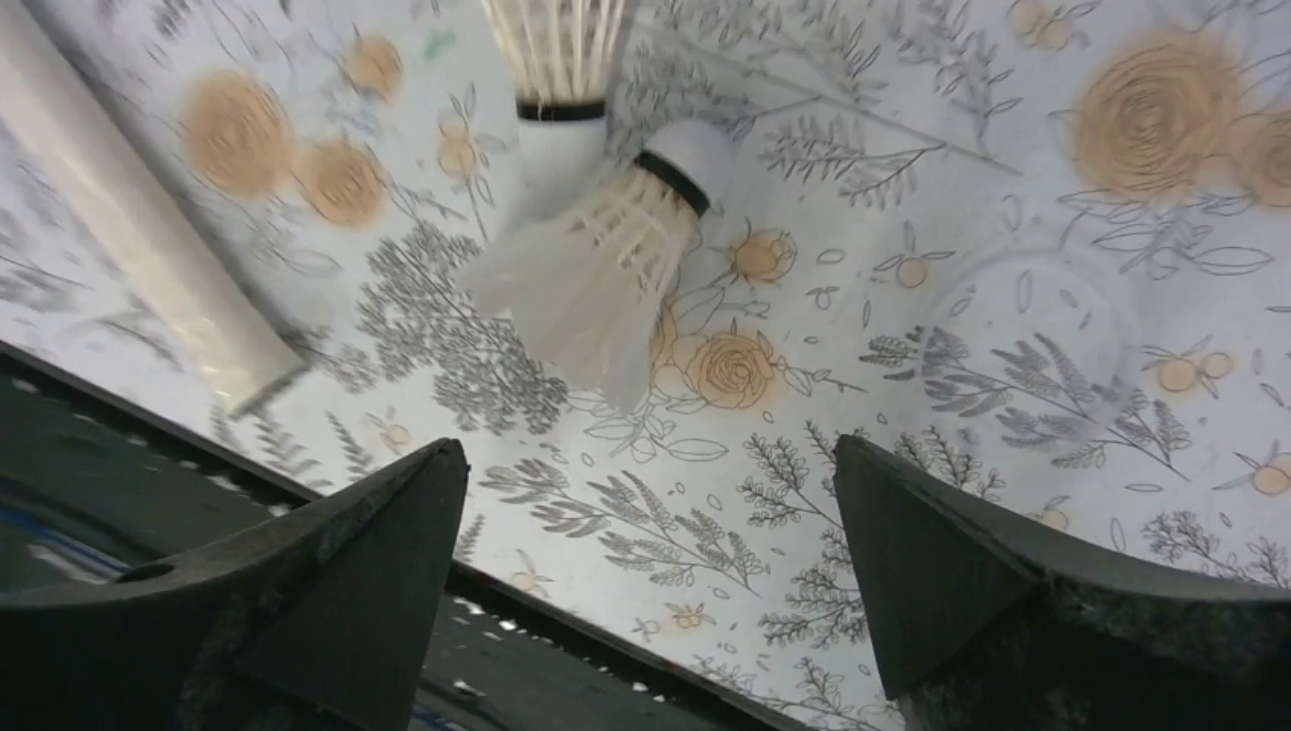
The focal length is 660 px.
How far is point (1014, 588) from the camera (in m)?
0.075
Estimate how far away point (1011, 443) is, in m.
0.216
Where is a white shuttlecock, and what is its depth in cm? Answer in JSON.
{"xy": [580, 270], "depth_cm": 17.7}
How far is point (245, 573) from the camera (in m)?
0.075
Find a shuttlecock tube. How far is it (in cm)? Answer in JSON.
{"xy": [55, 118], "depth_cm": 20.8}
